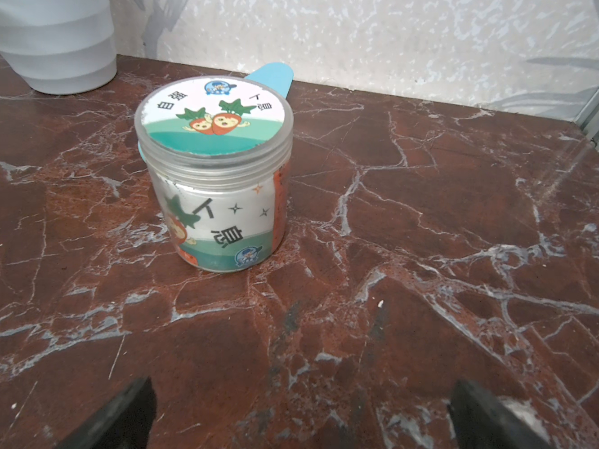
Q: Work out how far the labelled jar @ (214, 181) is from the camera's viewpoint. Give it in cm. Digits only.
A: 14.7
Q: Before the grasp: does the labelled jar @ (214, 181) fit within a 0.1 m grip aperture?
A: Yes.
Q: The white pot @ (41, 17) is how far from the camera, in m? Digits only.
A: 0.267
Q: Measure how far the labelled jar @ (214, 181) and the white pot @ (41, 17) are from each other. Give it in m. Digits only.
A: 0.266
